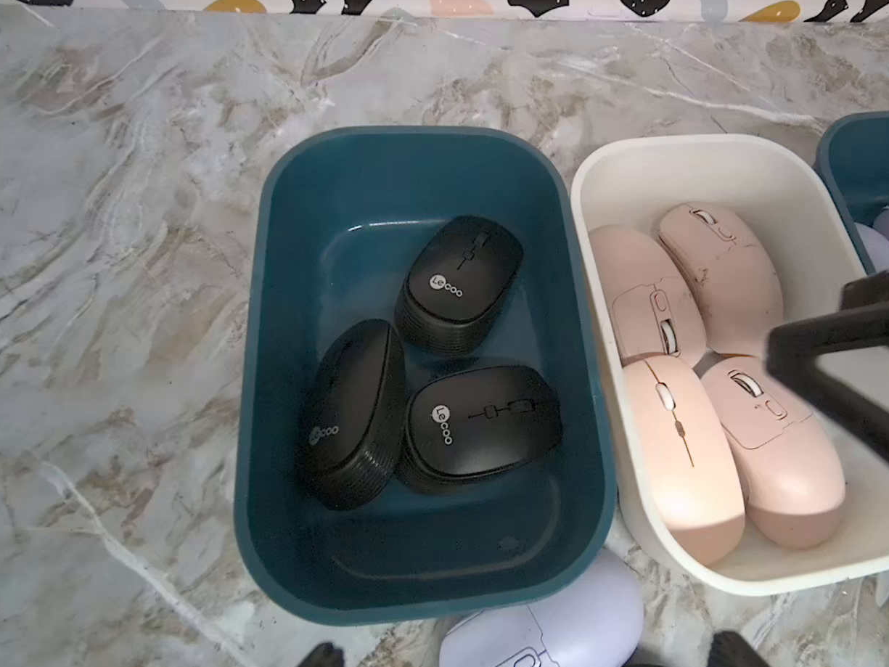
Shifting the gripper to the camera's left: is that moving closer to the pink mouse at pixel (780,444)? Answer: no
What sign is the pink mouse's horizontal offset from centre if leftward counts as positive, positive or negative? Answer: negative
